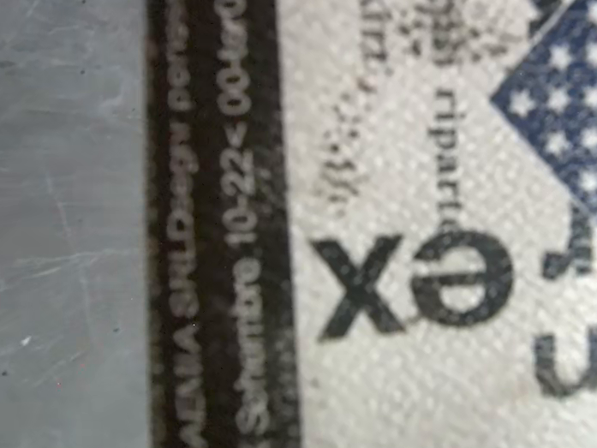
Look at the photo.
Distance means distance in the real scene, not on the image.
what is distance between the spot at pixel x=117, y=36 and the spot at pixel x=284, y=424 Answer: The distance is about 27.5 centimetres.
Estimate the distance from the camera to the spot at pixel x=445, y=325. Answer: Roughly 5.9 centimetres from the viewpoint.
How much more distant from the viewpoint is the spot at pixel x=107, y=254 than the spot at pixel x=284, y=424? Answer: Around 21.8 centimetres, I think.
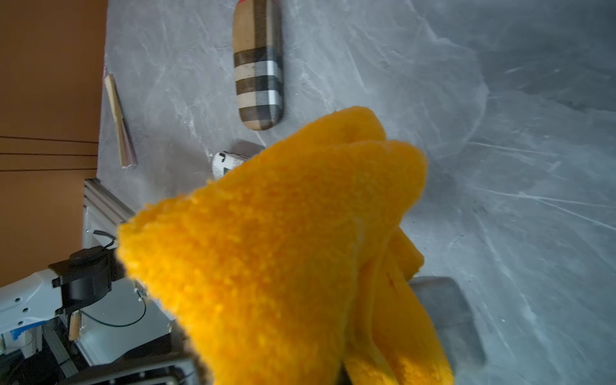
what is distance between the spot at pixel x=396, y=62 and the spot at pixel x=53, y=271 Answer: The distance is about 59.1 centimetres.
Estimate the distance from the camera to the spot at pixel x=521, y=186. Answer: Roughly 19.8 centimetres from the viewpoint.
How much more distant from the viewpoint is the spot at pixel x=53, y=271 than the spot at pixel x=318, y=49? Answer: Around 8.6 centimetres, I think.
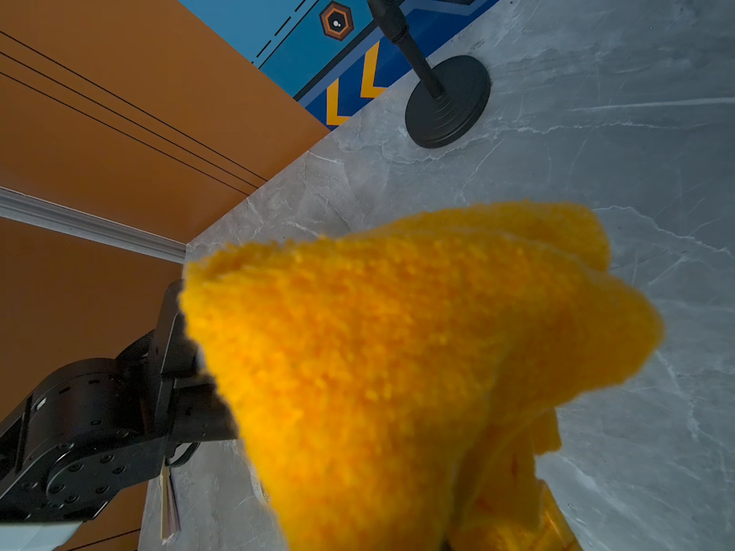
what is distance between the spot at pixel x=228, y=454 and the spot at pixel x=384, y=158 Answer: The distance is about 52.0 centimetres.
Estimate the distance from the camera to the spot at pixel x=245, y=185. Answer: Roughly 70.4 centimetres from the viewpoint.
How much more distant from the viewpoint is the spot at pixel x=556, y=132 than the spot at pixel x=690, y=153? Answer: Around 7.0 centimetres, I think.
